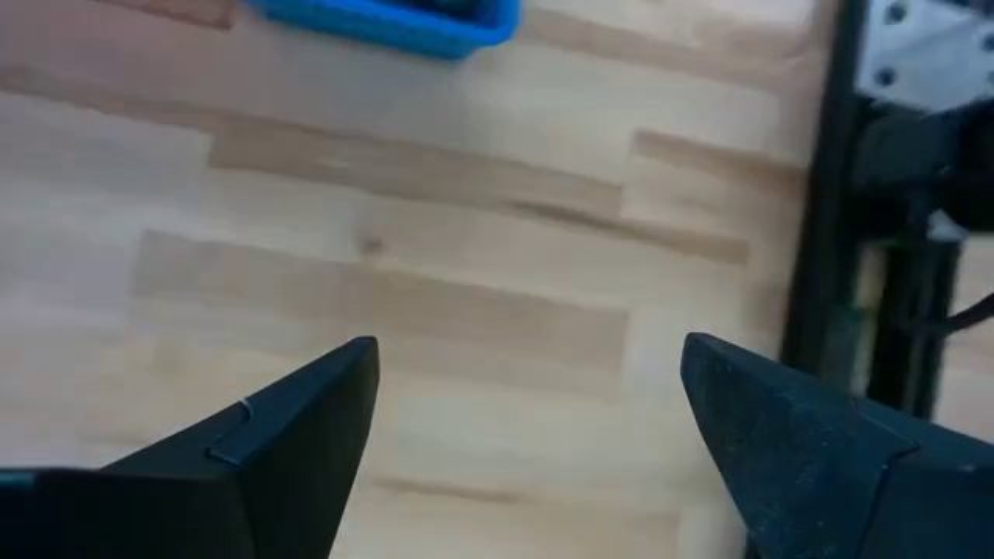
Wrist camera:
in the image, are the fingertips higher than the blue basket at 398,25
No.
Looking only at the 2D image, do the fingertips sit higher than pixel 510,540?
Yes.
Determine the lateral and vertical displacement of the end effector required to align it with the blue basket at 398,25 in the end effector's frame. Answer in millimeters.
In the end effector's frame, pointing the fingers straight at the blue basket at 398,25 calls for a shift of 44 mm to the left and 77 mm up.
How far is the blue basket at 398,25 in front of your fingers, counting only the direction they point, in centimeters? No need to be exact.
About 10 cm along the axis.
